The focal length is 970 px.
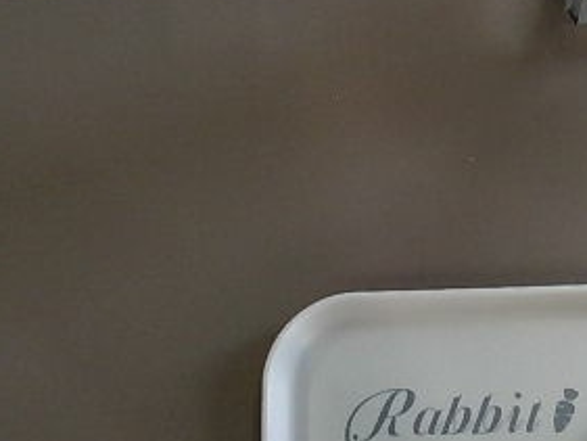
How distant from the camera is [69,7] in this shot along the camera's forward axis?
0.430m

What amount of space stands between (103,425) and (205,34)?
164 millimetres

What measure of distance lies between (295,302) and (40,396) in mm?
105

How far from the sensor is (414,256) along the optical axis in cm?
37.4

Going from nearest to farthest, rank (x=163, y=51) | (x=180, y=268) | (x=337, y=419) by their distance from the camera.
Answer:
(x=337, y=419) < (x=180, y=268) < (x=163, y=51)

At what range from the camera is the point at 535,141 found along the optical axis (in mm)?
378

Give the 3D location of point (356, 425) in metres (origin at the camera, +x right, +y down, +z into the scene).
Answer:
(0.023, 0.077, 0.359)

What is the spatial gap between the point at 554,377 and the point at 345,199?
4.23 inches

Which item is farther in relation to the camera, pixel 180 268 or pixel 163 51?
pixel 163 51

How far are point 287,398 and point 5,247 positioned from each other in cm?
13.1

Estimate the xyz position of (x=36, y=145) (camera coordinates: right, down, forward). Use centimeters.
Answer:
(-10.4, -3.0, 41.5)

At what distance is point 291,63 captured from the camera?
0.406 meters

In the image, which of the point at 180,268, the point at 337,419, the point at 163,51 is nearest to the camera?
the point at 337,419

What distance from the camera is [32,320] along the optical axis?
394 millimetres

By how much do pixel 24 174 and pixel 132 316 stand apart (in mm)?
76

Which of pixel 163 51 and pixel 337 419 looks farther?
pixel 163 51

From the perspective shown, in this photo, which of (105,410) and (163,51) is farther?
(163,51)

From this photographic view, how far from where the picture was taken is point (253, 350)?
14.78 inches

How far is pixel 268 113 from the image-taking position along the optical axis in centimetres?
40.1

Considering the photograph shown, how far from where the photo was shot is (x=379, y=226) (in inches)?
14.96

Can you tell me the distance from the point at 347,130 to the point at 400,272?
6.3cm

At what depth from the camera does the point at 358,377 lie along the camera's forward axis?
36.4 cm

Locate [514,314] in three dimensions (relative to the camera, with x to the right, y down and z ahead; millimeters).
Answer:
(84, 35, 359)
